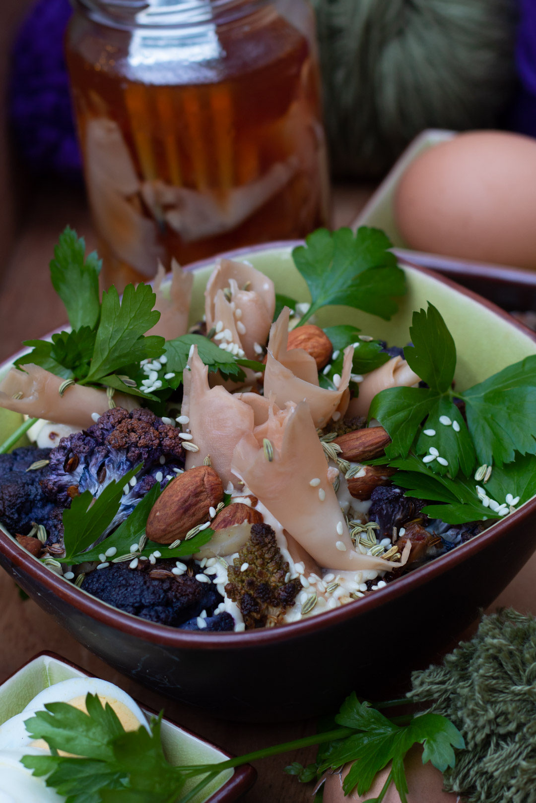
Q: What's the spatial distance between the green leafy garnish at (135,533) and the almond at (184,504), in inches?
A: 0.6 in
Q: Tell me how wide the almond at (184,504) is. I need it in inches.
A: 0.5 in
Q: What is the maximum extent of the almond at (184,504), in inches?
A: 0.9 in
